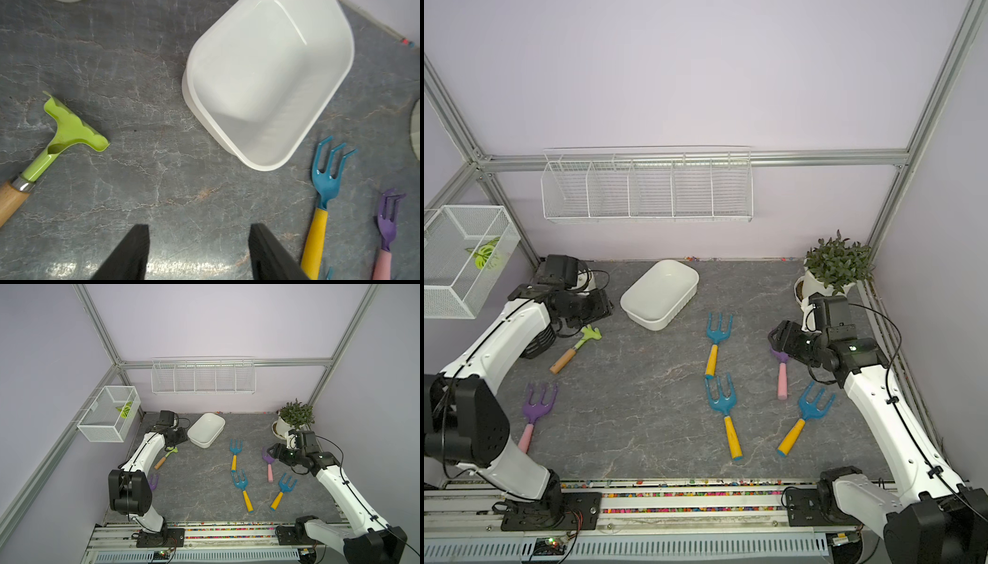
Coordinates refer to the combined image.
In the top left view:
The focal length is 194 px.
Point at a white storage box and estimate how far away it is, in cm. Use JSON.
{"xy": [270, 74], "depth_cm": 30.4}
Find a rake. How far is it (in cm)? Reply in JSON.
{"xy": [61, 139], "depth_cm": 20.0}
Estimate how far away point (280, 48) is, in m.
0.31
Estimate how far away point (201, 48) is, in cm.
19.3
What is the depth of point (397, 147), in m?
0.41
